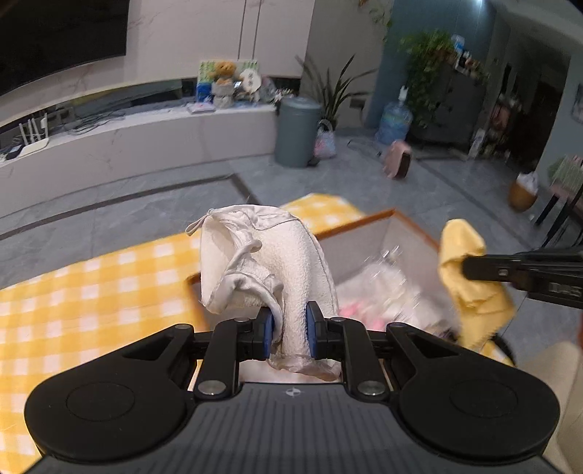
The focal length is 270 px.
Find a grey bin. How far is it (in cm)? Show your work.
Pixel: (297, 131)
Opposite edges: (276, 128), (316, 136)
Size in the image = √((316 - 276)² + (136 - 128)²) = 41 px
Real size ≈ 23.9 cm
Distance from the camera = focal length × real size / size in the image = 270 × 23.9 / 41 = 157.4 cm
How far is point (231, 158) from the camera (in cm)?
161.0
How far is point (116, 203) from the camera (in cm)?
113.9
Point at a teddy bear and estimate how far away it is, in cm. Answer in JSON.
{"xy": [223, 73], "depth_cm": 137.9}
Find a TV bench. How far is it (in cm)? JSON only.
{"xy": [145, 146], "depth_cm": 126.7}
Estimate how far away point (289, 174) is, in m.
1.551
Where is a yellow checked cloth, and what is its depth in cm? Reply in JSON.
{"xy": [83, 302], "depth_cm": 28.5}
